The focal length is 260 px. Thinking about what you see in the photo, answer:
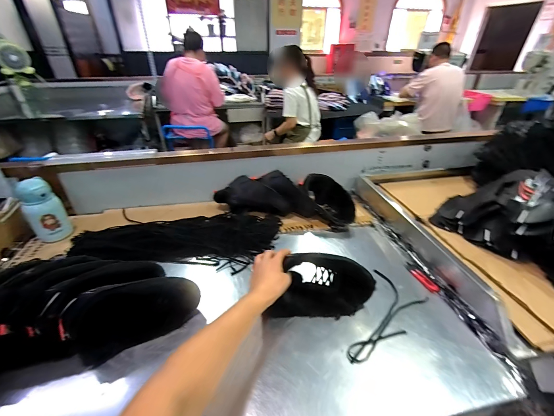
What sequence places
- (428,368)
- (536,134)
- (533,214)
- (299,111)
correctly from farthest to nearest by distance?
1. (299,111)
2. (536,134)
3. (533,214)
4. (428,368)

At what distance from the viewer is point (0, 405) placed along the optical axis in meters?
0.402

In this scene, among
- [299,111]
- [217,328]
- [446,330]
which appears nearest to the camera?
[217,328]

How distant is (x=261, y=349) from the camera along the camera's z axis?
47.7cm

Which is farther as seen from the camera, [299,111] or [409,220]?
[299,111]

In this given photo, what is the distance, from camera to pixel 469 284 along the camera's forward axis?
21.37 inches

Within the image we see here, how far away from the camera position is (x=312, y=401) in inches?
16.26

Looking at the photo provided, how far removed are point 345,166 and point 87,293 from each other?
2.748ft

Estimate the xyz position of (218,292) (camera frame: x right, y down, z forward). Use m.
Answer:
(-0.129, 0.188, 0.572)

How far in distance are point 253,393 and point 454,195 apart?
83.2 centimetres

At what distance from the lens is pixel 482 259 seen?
24.26 inches

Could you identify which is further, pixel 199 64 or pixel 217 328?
pixel 199 64

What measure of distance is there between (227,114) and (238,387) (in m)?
2.052

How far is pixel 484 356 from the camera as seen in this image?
1.553 feet

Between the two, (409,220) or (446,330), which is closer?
(446,330)

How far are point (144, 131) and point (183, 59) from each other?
0.596 meters

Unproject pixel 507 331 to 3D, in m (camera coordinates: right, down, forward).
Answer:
(0.422, 0.226, 0.472)

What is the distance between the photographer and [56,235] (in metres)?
0.685

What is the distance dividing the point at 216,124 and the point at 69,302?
1.788m

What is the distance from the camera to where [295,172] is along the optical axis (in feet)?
3.433

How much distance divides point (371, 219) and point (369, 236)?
0.232 feet

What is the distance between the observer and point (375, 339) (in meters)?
0.493

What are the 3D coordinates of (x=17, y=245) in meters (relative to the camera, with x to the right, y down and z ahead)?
(-0.677, 0.097, 0.673)
